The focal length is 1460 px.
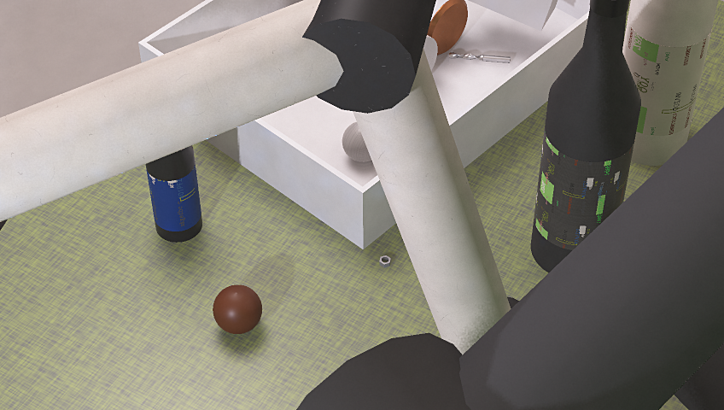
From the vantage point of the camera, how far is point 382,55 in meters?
0.802

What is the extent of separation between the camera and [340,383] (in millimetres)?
657

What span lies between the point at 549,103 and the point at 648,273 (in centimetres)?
54.2

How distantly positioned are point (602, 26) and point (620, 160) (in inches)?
5.22

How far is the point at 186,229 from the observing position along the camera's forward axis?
4.377 ft

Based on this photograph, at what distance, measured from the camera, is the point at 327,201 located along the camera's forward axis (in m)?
1.334

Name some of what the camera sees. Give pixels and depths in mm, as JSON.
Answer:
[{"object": "ball", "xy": [237, 309], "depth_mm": 1240}, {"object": "bottle", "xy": [586, 138], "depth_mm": 1184}]

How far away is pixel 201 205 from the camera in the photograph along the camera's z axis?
4.514 feet

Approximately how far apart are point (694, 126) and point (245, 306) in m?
0.503

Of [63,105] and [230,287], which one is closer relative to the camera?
[63,105]

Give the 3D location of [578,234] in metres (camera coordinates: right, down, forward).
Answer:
(0.188, 0.026, 1.266)

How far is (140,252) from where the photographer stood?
1335 mm

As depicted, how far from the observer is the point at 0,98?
8.983 feet

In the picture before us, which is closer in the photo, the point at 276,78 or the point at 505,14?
the point at 276,78

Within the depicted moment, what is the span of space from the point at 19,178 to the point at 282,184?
611mm

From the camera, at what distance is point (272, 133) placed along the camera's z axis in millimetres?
1336

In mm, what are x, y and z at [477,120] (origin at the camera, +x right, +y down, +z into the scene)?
(109, -80, 1378)

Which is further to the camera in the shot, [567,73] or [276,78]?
[567,73]
